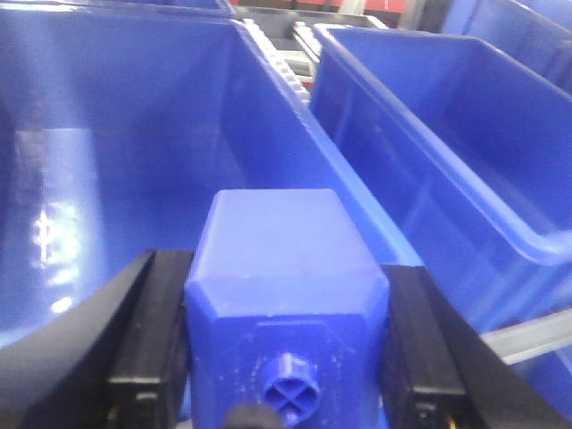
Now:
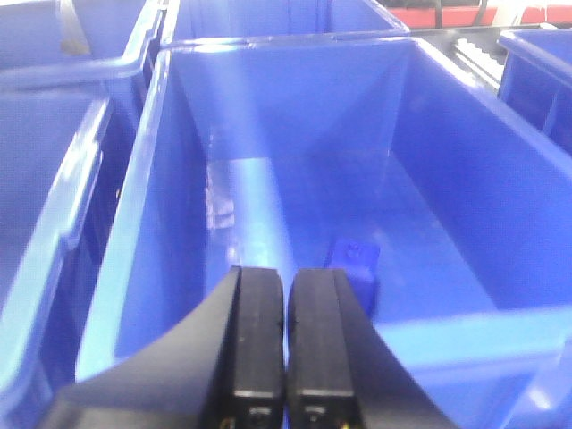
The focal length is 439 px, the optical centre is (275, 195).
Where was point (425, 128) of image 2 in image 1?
[244, 111]
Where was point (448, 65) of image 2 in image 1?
[262, 54]
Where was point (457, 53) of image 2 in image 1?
[295, 34]
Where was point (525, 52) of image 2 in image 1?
[331, 48]
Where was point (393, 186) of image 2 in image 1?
[216, 164]
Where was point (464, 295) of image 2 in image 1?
hidden
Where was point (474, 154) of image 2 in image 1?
[277, 141]
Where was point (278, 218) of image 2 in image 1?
[93, 195]
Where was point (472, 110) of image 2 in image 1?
[276, 101]
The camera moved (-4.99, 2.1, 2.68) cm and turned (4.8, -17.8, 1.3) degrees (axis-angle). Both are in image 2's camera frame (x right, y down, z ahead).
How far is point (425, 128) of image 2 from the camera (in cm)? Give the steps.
Match in image 1: (244, 111)
Lens distortion: small
Corrected for the turn = (244, 111) rotated by (-4.8, 17.8, -1.3) degrees = (381, 146)
Shift in x = 381 - 425 = -44 px
Pixels from centre = 381 - 275 = 106 px
Depth = (focal length · move right - pixels from centre · move ahead) / shift = (439 · (-4.99) - 106 · 2.68) / (-44) = (-2190.61 - 284.08) / (-44) = -2474.69 / (-44) = 56.2 cm
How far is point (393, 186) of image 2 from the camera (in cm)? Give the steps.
Match in image 1: (216, 164)
Lens distortion: small
Corrected for the turn = (216, 164) rotated by (-4.8, 17.8, -1.3) degrees = (353, 201)
Shift in x = 353 - 393 = -40 px
Pixels from centre = 353 - 275 = 78 px
Depth = (focal length · move right - pixels from centre · move ahead) / shift = (439 · (-4.99) - 78 · 2.68) / (-40) = (-2190.61 - 209.04) / (-40) = -2399.65 / (-40) = 60.0 cm
